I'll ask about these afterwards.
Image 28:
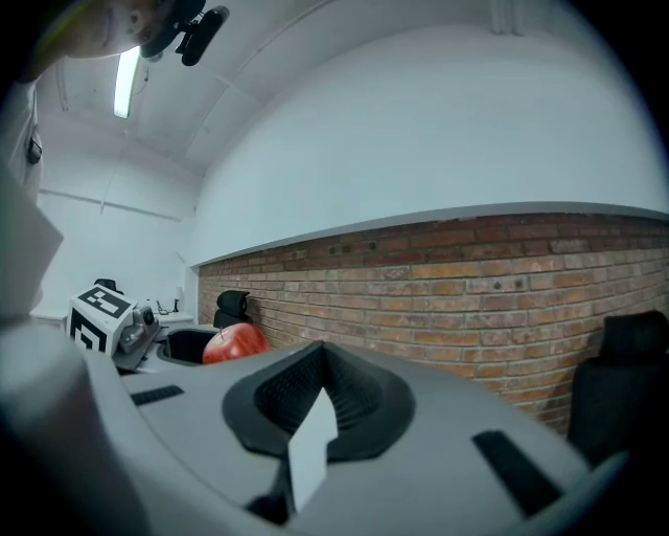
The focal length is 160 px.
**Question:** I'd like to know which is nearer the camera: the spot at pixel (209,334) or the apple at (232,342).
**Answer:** the apple at (232,342)

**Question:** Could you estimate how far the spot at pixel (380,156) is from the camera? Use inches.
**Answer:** 18.6 inches

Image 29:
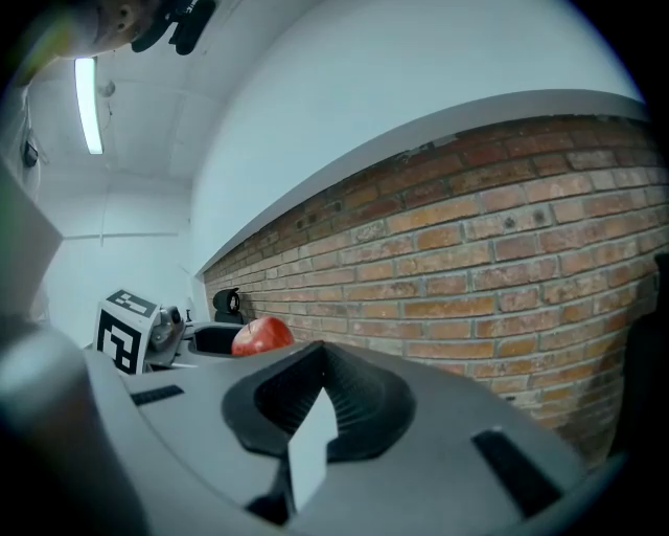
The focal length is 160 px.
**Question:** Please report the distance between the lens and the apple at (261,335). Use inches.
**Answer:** 6.4 inches

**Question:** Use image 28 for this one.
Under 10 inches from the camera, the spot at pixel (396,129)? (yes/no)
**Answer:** no

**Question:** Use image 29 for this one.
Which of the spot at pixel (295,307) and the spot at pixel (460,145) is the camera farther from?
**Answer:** the spot at pixel (295,307)

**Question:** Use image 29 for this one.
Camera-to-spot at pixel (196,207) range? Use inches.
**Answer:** 52.0 inches

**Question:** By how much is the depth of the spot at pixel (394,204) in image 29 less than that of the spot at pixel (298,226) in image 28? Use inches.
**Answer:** 9.5 inches

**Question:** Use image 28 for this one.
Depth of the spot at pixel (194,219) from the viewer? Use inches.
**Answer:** 68.4 inches

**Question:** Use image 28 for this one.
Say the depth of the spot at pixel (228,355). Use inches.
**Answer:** 4.9 inches

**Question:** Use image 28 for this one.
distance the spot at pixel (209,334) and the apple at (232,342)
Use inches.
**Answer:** 2.8 inches

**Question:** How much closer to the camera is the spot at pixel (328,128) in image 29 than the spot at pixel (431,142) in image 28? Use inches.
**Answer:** 2.5 inches

